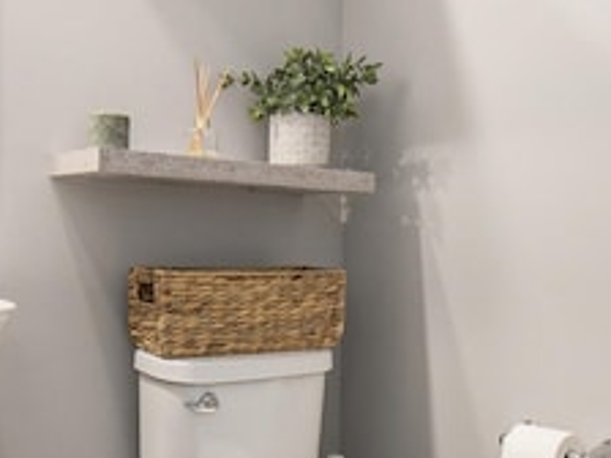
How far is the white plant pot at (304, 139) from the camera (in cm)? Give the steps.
Endpoints: (267, 139), (332, 139)
Real size ≈ 13.5 cm
Size in the image = 332 − 267 = 65 px
Focal length ≈ 790 px
Distance from the camera = focal length × real size / size in the image = 790 × 13.5 / 65 = 164.1 cm
